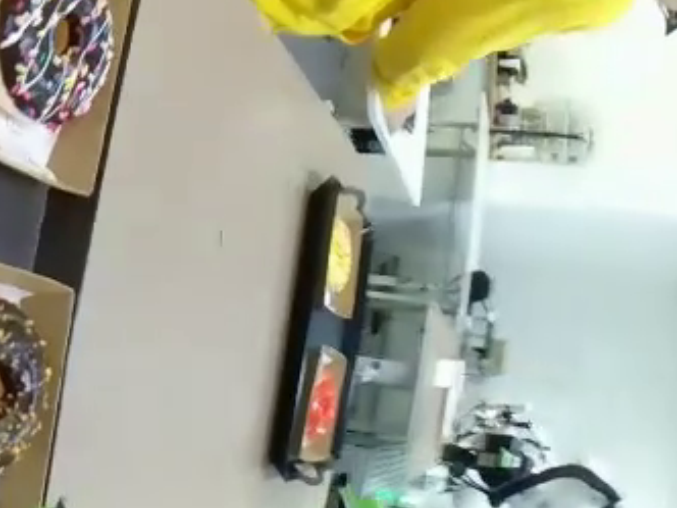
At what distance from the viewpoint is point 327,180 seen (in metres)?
0.91

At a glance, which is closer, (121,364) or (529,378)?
(121,364)

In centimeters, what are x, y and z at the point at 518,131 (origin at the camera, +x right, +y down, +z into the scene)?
(115.1, -77.2, 455.6)

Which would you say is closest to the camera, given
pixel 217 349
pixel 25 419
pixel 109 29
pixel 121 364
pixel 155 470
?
pixel 25 419

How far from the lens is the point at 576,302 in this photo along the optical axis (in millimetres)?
4482

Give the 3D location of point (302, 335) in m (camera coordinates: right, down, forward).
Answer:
(-0.041, 0.096, 0.870)

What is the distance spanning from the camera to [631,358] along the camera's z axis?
4375mm

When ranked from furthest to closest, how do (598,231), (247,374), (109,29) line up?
(598,231), (247,374), (109,29)

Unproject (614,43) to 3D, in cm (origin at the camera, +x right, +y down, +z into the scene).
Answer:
(171.4, -127.8, 420.6)

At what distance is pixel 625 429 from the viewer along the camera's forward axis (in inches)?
171.75

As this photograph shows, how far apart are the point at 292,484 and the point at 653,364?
3961mm

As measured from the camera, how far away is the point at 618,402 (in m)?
4.38

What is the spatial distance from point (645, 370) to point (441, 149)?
1.86 meters

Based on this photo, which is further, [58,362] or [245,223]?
[245,223]

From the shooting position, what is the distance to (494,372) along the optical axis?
4.58 metres

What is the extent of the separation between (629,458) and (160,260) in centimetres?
445.0

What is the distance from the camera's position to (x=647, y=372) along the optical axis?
433.7cm

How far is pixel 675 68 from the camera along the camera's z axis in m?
4.02

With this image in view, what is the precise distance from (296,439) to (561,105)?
4.06 meters

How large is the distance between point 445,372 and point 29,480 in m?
2.49

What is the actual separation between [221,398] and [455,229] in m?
3.71

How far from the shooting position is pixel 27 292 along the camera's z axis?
1.259 ft

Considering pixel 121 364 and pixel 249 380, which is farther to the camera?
pixel 249 380
